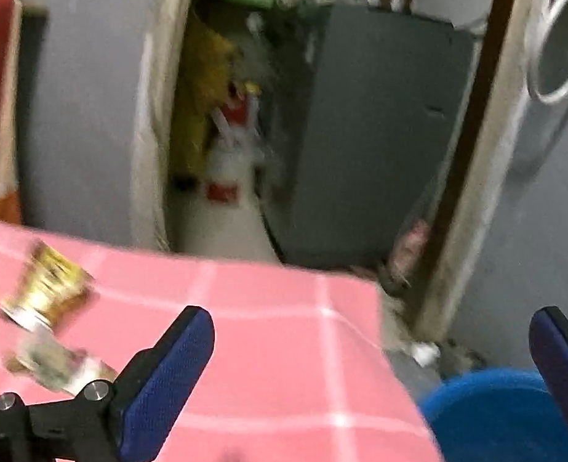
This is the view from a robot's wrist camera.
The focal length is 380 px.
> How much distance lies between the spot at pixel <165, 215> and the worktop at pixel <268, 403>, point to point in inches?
24.0 in
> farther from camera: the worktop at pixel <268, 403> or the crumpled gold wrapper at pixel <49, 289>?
the crumpled gold wrapper
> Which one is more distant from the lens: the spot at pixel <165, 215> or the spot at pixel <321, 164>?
the spot at pixel <321, 164>
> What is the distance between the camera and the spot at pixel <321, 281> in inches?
13.2 in
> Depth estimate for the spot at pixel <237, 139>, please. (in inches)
61.0 in
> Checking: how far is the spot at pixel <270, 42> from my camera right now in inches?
57.2 in
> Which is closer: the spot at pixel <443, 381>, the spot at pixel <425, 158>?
the spot at pixel <443, 381>
